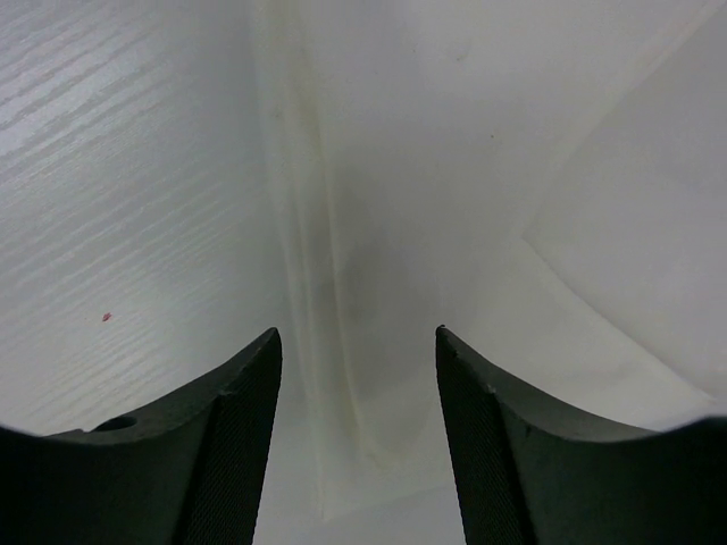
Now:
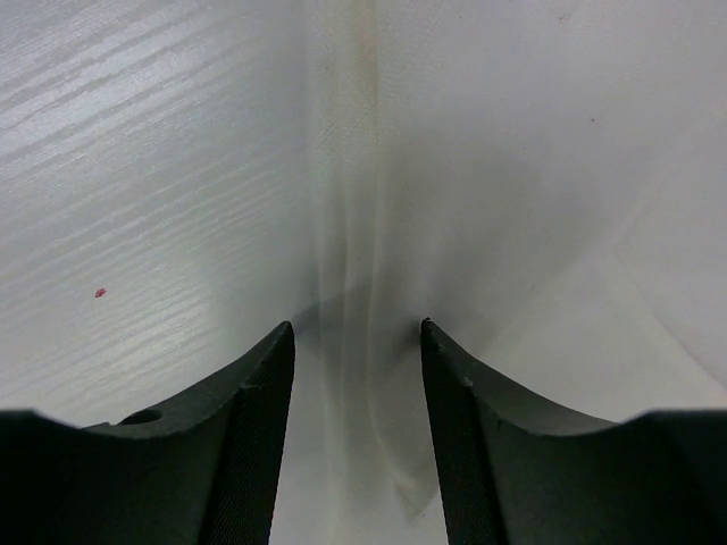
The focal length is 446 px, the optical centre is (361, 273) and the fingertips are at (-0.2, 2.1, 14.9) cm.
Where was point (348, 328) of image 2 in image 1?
[318, 318]
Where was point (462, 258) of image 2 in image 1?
[406, 253]
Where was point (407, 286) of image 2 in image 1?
[365, 280]
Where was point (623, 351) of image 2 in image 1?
[541, 313]
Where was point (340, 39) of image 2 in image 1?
[284, 91]
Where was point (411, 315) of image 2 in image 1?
[372, 303]
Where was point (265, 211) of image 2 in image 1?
[236, 233]
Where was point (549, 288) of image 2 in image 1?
[475, 271]
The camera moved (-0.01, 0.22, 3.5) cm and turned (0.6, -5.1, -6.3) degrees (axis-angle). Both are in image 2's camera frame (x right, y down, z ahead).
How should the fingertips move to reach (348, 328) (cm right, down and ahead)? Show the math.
Match in image 1: (318, 318)
Lens distortion: small
Corrected for the turn = (318, 318) rotated by (-0.6, 5.1, 6.3) degrees = (353, 320)
Shift in y = 320 − 328 = -8 px, too small to triangulate
Estimated depth ≈ 15.7 cm
Right of the camera = (x − centre x) × depth ÷ focal length = (348 − 361) × 15.7 ÷ 446 = -0.5 cm
Down from the camera = (y − centre y) × depth ÷ focal length = (328 − 273) × 15.7 ÷ 446 = 1.9 cm
From the fingertips = (right, down, depth) − fingertips = (-0.5, 1.9, 15.7) − (-0.2, 2.1, 14.9) = (-0.3, -0.2, 0.8) cm
Between the fingers? maybe
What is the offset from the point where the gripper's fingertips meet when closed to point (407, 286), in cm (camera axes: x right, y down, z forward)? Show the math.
Match in image 1: (365, 280)
Lens distortion: small
Corrected for the turn = (365, 280) rotated by (-0.6, 5.1, 6.3) degrees = (404, 287)
Shift in x = 404 − 407 = -3 px, too small to triangulate
Estimated depth ≈ 15.7 cm
Right of the camera = (x − centre x) × depth ÷ focal length = (407 − 361) × 15.7 ÷ 446 = 1.6 cm
Down from the camera = (y − centre y) × depth ÷ focal length = (286 − 273) × 15.7 ÷ 446 = 0.5 cm
From the fingertips = (right, down, depth) − fingertips = (1.6, 0.5, 15.7) − (-0.2, 2.1, 14.9) = (1.8, -1.6, 0.8) cm
Between the fingers? no
